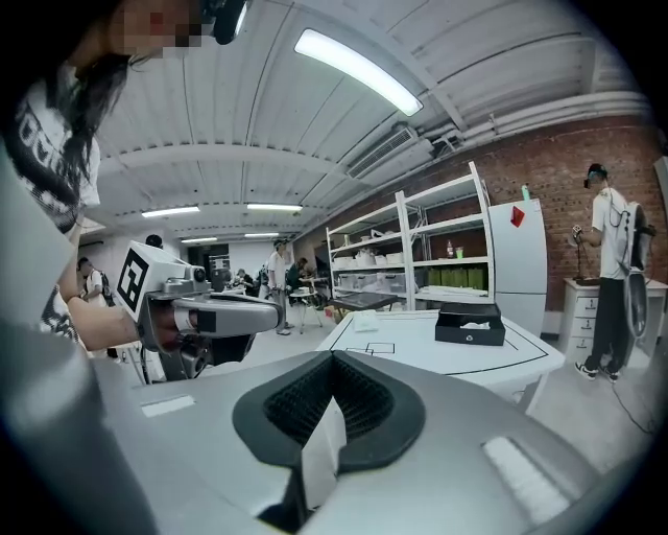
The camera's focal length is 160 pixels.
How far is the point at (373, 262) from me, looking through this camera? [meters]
approximately 2.80 m
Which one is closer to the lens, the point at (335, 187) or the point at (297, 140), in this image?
the point at (297, 140)
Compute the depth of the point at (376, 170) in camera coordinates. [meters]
approximately 2.28 m
